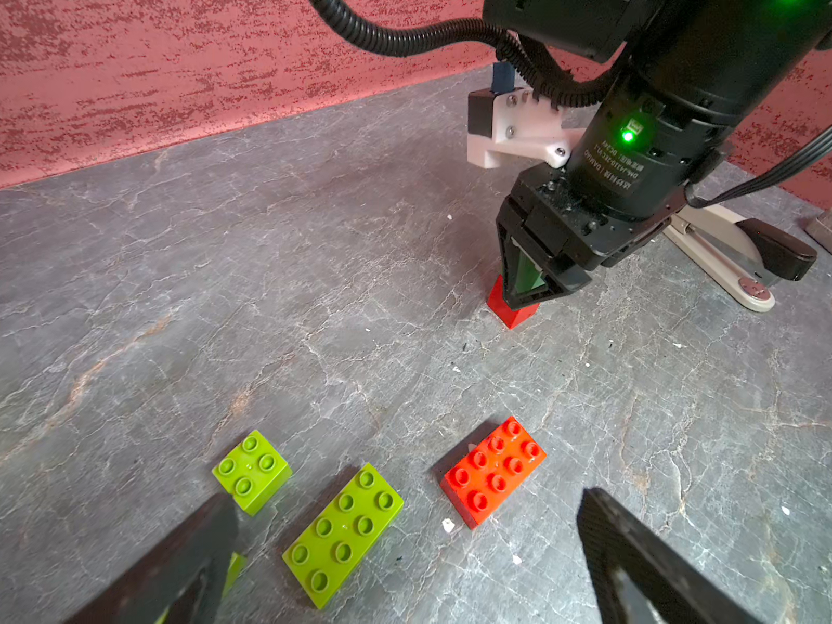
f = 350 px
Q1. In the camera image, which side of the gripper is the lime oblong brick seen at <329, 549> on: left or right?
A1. left

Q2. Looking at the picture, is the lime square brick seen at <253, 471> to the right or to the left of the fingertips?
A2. left

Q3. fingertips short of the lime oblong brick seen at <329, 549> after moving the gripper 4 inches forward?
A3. nope

